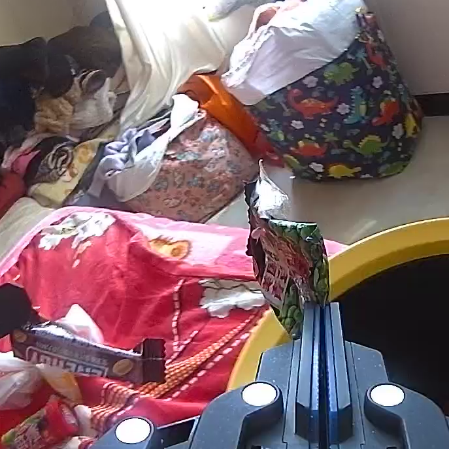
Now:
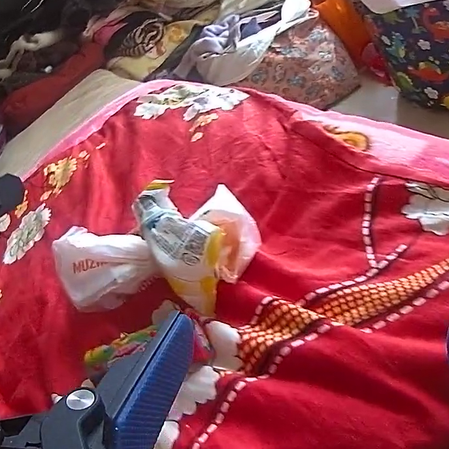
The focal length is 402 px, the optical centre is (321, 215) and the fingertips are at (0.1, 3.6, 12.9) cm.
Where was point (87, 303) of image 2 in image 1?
[1, 403]
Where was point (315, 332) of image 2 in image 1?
[131, 404]
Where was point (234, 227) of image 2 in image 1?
[84, 335]
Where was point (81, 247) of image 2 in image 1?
out of view
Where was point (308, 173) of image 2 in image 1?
[138, 284]
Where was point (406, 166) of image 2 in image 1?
[204, 266]
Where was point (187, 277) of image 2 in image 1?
[54, 376]
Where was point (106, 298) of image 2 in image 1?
[14, 397]
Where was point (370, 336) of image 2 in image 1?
[166, 403]
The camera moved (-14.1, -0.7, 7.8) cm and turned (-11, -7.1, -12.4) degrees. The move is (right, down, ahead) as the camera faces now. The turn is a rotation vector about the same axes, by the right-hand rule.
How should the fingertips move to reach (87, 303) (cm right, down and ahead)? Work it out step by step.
Same point in image 1: (1, 403)
Lens distortion: too large to triangulate
Depth: about 27.5 cm
Right of the camera: about -18.6 cm
Down from the camera: about 7.0 cm
Offset = (right, down, depth) - fingertips = (-18.6, 7.0, 27.5) - (0.1, 3.6, 12.9) = (-18.7, 3.4, 14.6) cm
Between the fingers? no
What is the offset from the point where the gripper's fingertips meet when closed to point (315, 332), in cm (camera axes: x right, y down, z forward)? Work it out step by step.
Same point in image 1: (131, 404)
Lens distortion: too large to triangulate
Depth: about 24.2 cm
Right of the camera: about -0.4 cm
Down from the camera: about 7.3 cm
Offset = (right, down, depth) - fingertips = (-0.4, 7.3, 24.2) - (0.1, 3.6, 12.9) = (-0.5, 3.7, 11.3) cm
Between the fingers? no
